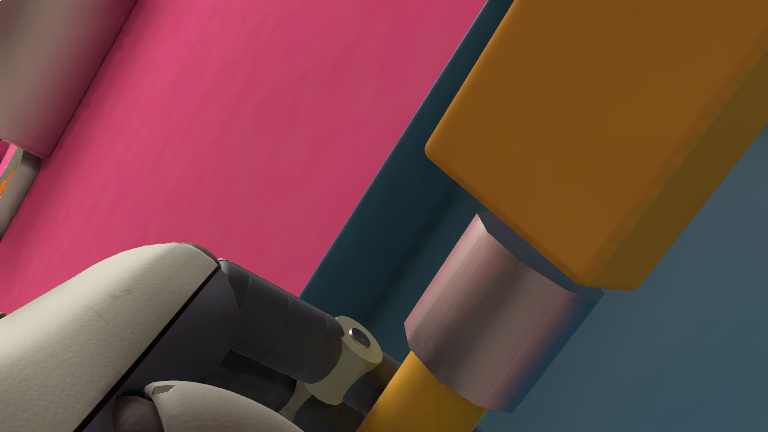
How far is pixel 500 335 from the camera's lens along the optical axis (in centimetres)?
10.9

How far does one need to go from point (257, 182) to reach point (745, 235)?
0.35 metres

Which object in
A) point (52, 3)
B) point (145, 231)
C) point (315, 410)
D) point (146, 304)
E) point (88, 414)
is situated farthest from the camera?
point (52, 3)

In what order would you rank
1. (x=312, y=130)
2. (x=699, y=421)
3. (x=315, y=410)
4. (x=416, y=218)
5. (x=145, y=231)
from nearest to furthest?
1. (x=315, y=410)
2. (x=699, y=421)
3. (x=416, y=218)
4. (x=312, y=130)
5. (x=145, y=231)

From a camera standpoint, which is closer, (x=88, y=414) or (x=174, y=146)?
(x=88, y=414)

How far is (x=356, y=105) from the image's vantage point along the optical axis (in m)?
0.41

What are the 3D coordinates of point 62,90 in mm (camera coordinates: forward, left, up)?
(1465, 698, 272)

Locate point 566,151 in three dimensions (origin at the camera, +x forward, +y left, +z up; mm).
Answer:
(93, -25, 9)

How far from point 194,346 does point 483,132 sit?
0.05 metres

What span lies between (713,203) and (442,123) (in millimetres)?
123

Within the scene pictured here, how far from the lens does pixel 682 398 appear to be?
0.583ft

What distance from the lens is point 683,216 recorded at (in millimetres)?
95

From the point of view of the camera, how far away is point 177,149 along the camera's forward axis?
2.268 ft

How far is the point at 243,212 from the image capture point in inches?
18.89

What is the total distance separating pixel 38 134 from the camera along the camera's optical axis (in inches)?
58.25

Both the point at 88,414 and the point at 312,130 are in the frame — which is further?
the point at 312,130

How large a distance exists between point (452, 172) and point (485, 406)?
4.0 cm

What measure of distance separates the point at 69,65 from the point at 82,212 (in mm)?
649

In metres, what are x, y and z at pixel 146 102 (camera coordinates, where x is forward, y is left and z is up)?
(0.919, 0.324, 0.155)

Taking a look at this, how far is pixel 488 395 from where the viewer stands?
4.42 inches

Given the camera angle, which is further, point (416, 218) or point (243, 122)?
point (243, 122)

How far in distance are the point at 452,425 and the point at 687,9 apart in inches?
3.01

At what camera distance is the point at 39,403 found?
0.220ft
